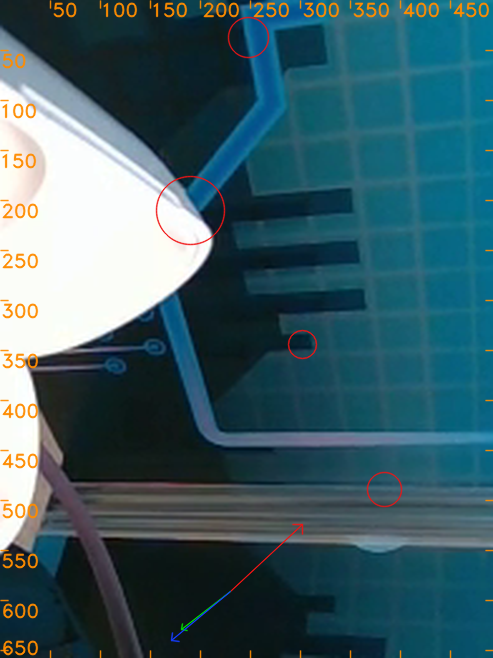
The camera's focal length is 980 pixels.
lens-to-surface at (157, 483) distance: 36 in.
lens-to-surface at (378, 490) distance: 34 in.
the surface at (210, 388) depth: 32 in.
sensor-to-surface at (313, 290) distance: 29 in.
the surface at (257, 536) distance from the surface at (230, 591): 2 in.
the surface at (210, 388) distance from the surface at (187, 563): 7 in.
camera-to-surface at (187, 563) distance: 34 in.
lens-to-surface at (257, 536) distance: 34 in.
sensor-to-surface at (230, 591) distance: 33 in.
